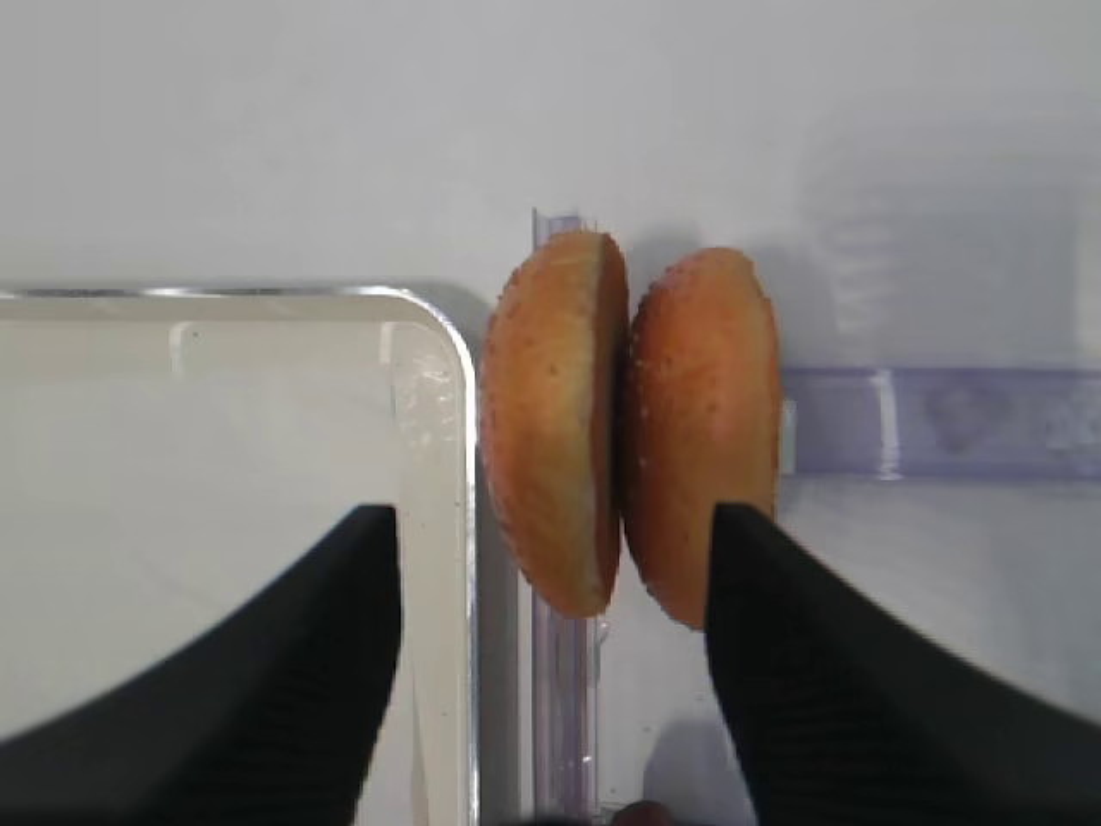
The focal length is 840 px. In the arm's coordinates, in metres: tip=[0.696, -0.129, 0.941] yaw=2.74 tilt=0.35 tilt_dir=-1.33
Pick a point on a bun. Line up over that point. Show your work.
Bun: at (553, 357)
Spot straight below the gripper: (599, 492)
Error right in the image: about -0.010 m
Error up in the image: about 0.026 m
Image right, in the arm's axes = (cos(yaw), sin(yaw)) = (cos(2.74), sin(2.74)) = (-0.920, 0.391)
Image up, in the arm's axes = (-sin(yaw), cos(yaw)) = (-0.391, -0.920)
Move = error right * image right + error up * image up = -0.010 * (-0.920, 0.391) + 0.026 * (-0.391, -0.920) = (-0.001, -0.028) m
New position = tip + move = (0.696, -0.129) + (-0.001, -0.028) = (0.695, -0.157) m
Distance to move = sqrt((-0.001)^2 + (-0.028)^2) = 0.028 m
Lined up before the move (within 0.02 m)? 0.028 >= 0.02, so no
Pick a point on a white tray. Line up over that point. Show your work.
White tray: at (190, 434)
Spot straight below the gripper: (599, 492)
Error right in the image: about -0.162 m
Error up in the image: about -0.010 m (measured in the arm's xy plane; from this camera angle, the point appears above the landing spot)
Image right, in the arm's axes = (cos(yaw), sin(yaw)) = (cos(2.74), sin(2.74)) = (-0.920, 0.391)
Image up, in the arm's axes = (-sin(yaw), cos(yaw)) = (-0.391, -0.920)
Move = error right * image right + error up * image up = -0.162 * (-0.920, 0.391) + (-0.010) * (-0.391, -0.920) = (0.153, -0.054) m
New position = tip + move = (0.696, -0.129) + (0.153, -0.054) = (0.849, -0.183) m
Distance to move = sqrt(0.153^2 + (-0.054)^2) = 0.162 m
Lined up before the move (within 0.02 m)? 0.162 >= 0.02, so no
